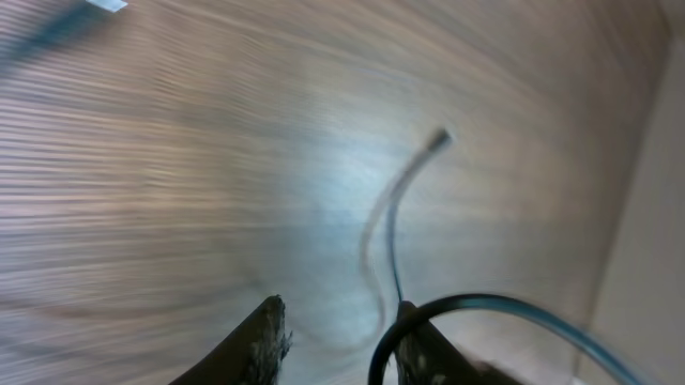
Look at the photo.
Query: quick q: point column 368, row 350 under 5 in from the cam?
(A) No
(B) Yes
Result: (A)
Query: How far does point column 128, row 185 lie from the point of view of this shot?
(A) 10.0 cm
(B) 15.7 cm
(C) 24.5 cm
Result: (B)
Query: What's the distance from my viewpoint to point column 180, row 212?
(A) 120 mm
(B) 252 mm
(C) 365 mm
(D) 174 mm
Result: (D)
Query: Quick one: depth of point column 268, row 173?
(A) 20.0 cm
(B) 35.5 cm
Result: (A)
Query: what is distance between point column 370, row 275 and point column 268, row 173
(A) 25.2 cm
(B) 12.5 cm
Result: (B)
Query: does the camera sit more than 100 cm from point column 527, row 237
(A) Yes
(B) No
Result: (B)
